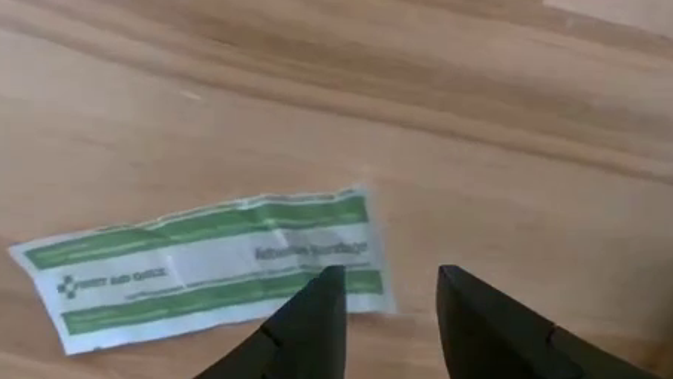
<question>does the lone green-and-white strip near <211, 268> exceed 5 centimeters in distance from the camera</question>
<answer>yes</answer>
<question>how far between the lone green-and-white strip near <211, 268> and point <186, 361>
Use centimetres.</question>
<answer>3.0 centimeters</answer>
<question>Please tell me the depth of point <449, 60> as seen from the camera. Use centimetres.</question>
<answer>11.1 centimeters</answer>
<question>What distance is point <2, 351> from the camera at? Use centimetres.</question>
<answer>13.3 centimeters</answer>
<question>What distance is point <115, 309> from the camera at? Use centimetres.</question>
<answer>12.8 centimeters</answer>
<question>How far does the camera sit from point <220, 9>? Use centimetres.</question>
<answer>10.6 centimeters</answer>
